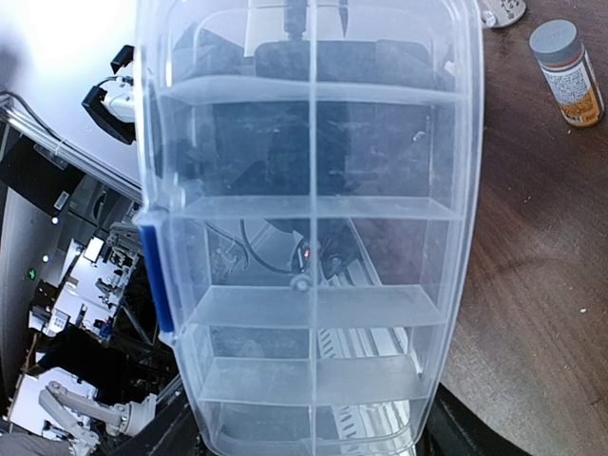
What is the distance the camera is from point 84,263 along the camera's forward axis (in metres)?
3.36

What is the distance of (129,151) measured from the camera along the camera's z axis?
60.7 centimetres

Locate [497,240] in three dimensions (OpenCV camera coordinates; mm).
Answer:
(193, 15, 292)

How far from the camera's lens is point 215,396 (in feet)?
0.26

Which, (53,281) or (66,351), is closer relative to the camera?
(66,351)

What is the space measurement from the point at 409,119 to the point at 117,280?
425.9 centimetres

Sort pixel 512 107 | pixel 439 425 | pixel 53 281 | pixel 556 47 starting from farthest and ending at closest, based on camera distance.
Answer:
pixel 53 281
pixel 512 107
pixel 556 47
pixel 439 425

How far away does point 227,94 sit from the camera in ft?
0.20

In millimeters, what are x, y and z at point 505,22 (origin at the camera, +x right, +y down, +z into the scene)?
(330, -341, 394)

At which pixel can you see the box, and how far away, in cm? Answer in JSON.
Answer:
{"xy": [313, 237], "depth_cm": 7.2}

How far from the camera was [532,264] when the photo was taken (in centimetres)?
24.9

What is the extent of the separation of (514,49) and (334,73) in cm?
50.2

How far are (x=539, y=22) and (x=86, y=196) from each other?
4674 millimetres

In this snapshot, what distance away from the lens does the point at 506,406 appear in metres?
0.20

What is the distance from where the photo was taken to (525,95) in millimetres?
329

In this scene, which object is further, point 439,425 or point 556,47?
point 556,47

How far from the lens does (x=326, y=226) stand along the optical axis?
0.242 ft

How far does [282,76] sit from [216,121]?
0.02 meters
